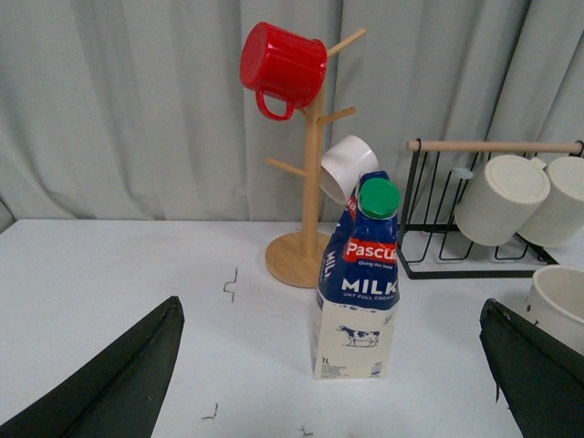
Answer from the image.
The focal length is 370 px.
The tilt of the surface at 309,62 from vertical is 21 deg.
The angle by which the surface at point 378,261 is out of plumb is 9 deg.
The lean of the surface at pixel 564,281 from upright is 6 deg.
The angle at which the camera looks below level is 31 deg.
